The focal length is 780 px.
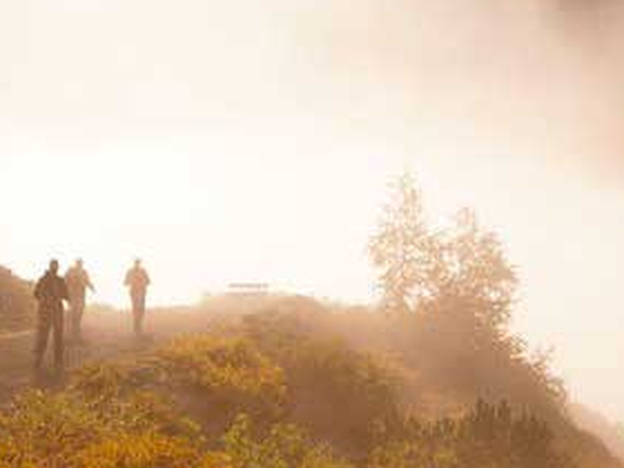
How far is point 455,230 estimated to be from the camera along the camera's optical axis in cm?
4414

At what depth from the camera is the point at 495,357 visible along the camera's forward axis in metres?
38.2

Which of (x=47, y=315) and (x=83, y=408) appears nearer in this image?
(x=83, y=408)

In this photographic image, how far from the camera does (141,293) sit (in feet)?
87.8

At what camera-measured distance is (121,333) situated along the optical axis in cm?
2741

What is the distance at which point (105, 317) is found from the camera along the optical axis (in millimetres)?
34128

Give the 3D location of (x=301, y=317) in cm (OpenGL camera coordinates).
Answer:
(-68, -370, -3648)

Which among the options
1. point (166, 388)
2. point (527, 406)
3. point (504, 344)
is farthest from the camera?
point (504, 344)

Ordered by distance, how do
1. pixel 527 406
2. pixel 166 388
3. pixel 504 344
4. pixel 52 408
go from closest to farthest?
pixel 52 408 → pixel 166 388 → pixel 527 406 → pixel 504 344

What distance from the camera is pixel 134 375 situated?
18626 millimetres

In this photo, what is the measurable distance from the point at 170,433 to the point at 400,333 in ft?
80.2

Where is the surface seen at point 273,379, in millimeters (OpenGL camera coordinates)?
(-1163, -3794, -21289)

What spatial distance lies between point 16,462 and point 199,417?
7482 millimetres

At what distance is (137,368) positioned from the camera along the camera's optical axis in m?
19.1

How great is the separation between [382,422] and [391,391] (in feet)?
8.93

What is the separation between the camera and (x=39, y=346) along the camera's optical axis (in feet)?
61.1

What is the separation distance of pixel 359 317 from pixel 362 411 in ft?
61.6

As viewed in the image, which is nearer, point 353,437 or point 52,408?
point 52,408

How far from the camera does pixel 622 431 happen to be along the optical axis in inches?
3060

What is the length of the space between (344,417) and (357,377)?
1950mm

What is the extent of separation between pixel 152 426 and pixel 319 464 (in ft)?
13.4

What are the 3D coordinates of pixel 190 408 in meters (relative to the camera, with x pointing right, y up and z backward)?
(-2.80, -3.87, -17.78)

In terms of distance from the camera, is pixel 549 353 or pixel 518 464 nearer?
pixel 518 464
